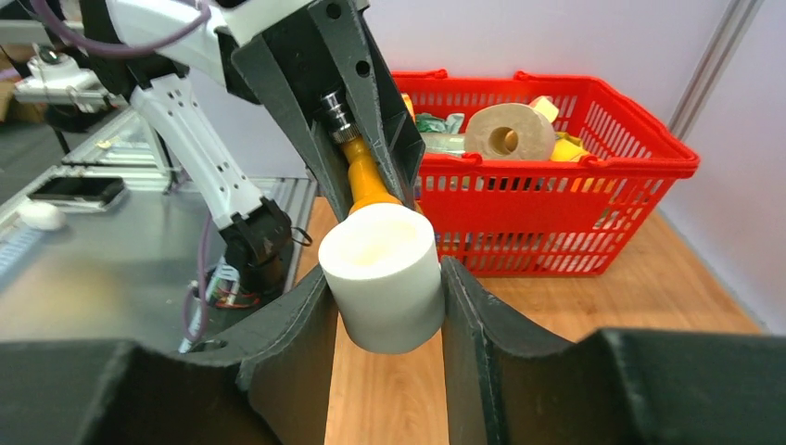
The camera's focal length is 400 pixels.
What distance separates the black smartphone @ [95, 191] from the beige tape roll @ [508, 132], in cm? 77.8 cm
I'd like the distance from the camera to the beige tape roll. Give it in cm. 55.7 cm
